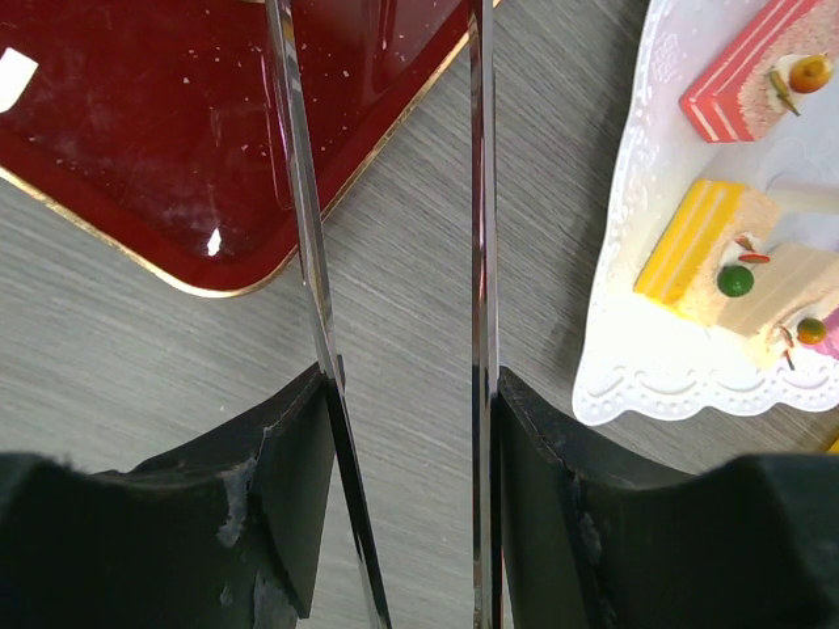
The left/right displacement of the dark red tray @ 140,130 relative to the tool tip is 3.9 inches left.
